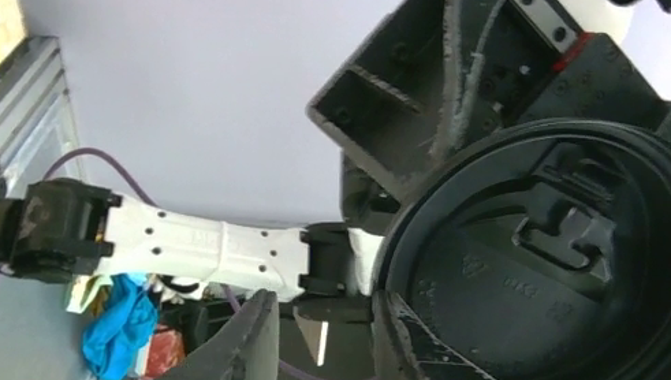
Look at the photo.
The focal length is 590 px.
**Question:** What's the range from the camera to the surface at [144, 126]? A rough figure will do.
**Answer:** 84 cm.

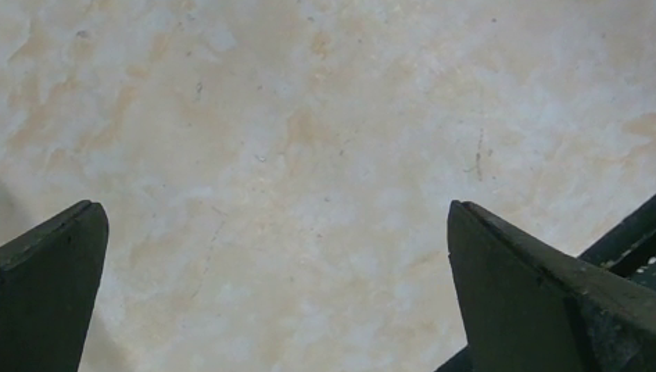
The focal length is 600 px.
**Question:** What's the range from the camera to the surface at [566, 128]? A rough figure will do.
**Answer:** 38 cm.

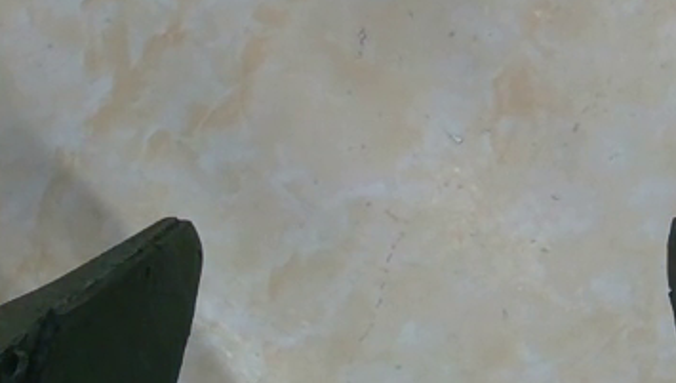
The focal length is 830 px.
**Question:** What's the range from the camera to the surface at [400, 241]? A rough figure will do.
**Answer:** 33 cm.

